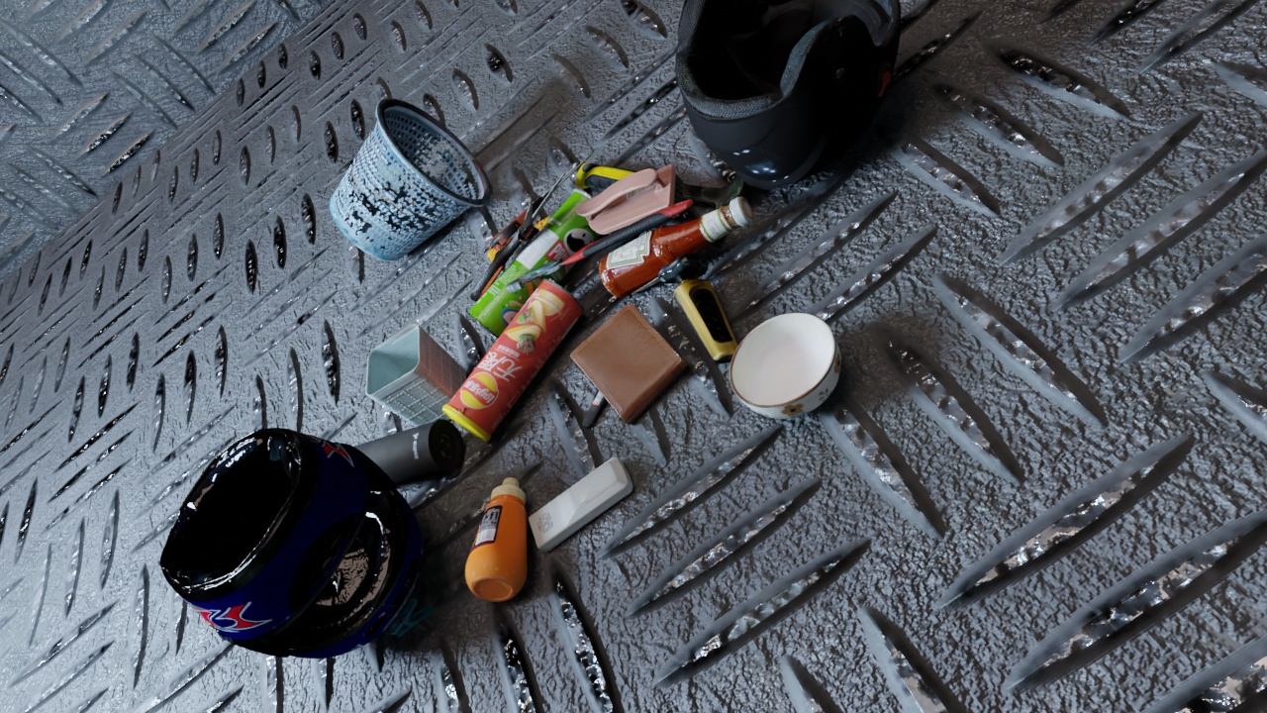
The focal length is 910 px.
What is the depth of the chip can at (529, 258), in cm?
125.5
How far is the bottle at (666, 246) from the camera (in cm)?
111.8
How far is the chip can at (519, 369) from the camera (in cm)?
116.7
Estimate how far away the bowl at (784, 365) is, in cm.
92.0
